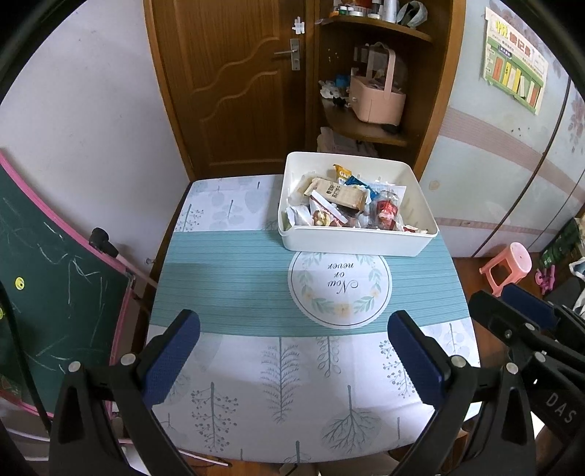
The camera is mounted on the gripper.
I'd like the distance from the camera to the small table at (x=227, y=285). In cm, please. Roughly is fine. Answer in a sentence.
From where the picture was taken, the small table at (x=227, y=285) is about 41 cm away.
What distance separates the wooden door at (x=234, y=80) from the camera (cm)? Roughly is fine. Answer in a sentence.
From the viewpoint of this photo, the wooden door at (x=234, y=80) is 96 cm away.
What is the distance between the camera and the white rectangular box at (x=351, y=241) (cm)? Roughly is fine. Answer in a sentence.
The depth of the white rectangular box at (x=351, y=241) is 40 cm.
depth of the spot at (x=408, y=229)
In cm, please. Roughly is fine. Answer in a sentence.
The scene depth at the spot at (x=408, y=229) is 40 cm.
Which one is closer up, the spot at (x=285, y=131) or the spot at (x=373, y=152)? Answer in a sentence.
Checking the spot at (x=285, y=131) against the spot at (x=373, y=152), the one with less depth is the spot at (x=373, y=152).
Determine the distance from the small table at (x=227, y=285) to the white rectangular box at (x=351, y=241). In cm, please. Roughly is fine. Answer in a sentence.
The white rectangular box at (x=351, y=241) lies at a distance from the small table at (x=227, y=285) of about 25 cm.
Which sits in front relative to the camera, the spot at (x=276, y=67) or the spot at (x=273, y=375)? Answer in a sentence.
Of the spot at (x=276, y=67) and the spot at (x=273, y=375), the shallower in depth is the spot at (x=273, y=375).
